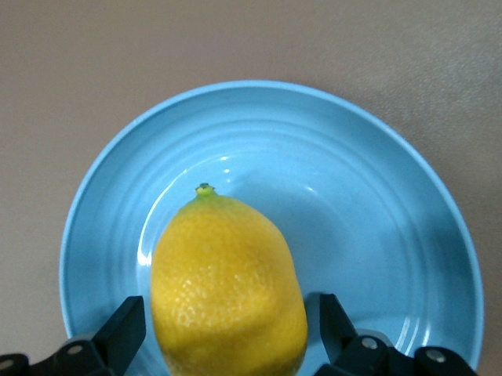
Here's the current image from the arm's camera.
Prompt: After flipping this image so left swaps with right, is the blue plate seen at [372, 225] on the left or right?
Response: left

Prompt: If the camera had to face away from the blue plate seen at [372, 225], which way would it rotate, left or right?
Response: left

